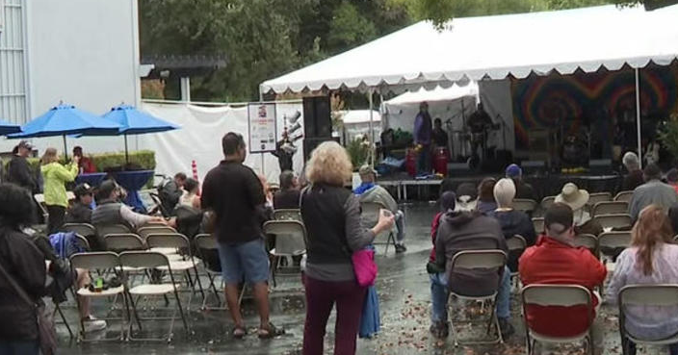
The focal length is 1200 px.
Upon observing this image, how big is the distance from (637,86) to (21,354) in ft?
48.8

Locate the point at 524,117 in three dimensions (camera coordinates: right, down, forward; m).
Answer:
(3.95, -1.28, 25.66)

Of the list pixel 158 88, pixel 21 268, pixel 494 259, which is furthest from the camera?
pixel 158 88

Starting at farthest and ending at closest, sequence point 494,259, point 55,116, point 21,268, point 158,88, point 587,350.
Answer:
point 158,88 > point 55,116 > point 494,259 > point 587,350 > point 21,268

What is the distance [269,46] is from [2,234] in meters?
33.2

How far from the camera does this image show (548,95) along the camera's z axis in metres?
25.2

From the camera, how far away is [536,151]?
25.0 metres

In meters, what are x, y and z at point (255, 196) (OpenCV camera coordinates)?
(-0.64, 0.15, 9.21)

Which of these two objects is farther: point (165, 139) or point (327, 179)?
point (165, 139)

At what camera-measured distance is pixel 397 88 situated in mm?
29370

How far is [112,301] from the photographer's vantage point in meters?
12.0

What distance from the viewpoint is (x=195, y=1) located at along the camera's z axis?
1514 inches

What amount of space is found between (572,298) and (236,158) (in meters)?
3.09

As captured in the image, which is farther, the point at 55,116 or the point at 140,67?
the point at 140,67

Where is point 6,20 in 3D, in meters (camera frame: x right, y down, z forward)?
(-6.11, -2.88, 21.90)

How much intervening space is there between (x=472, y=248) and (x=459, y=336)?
2.84ft

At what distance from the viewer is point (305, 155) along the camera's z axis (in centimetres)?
2419

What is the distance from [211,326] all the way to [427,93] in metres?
18.2

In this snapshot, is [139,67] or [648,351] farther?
[139,67]

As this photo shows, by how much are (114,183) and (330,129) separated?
473 inches

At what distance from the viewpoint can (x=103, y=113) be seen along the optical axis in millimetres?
24303

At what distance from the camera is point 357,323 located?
7.46m

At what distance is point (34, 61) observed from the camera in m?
22.4
